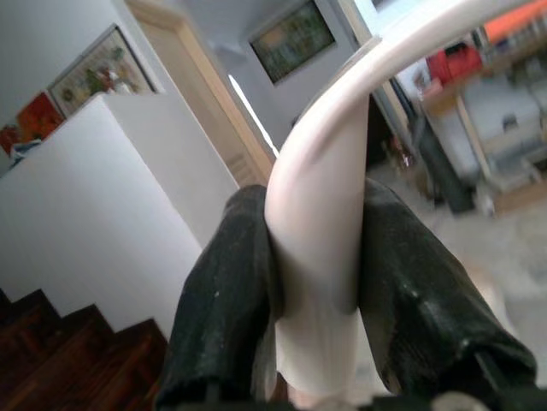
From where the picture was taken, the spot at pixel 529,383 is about 0.066 m away.
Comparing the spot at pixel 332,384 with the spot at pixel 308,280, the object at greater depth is the spot at pixel 332,384.
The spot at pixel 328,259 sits 0.069 m from the camera.
